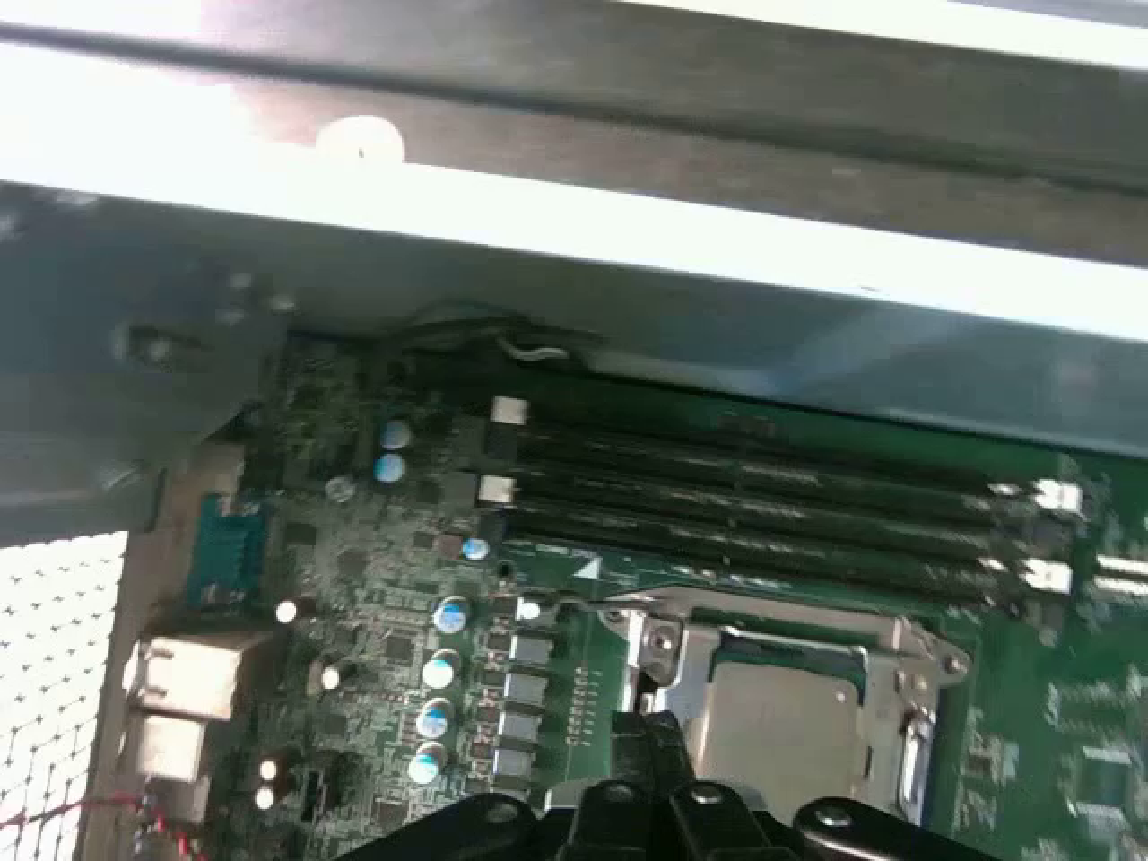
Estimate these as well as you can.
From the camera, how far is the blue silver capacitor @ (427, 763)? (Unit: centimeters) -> Approximately 18 cm
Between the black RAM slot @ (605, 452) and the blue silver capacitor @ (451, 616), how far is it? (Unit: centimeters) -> Approximately 6 cm
